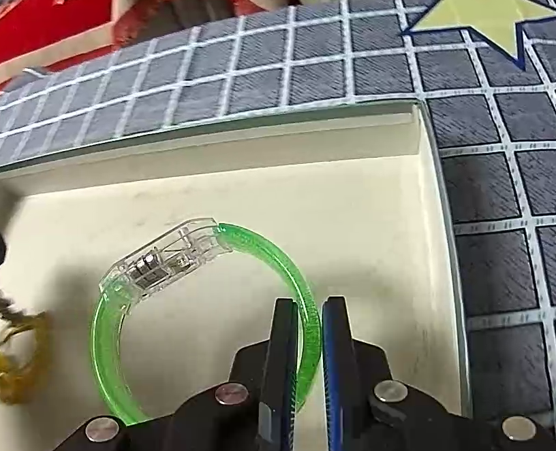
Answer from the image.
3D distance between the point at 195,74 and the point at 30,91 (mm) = 207
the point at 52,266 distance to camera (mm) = 221
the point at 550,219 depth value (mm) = 159
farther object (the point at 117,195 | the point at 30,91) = point at 30,91
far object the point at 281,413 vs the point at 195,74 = point at 195,74
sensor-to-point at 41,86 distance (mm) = 348
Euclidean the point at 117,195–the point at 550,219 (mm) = 228
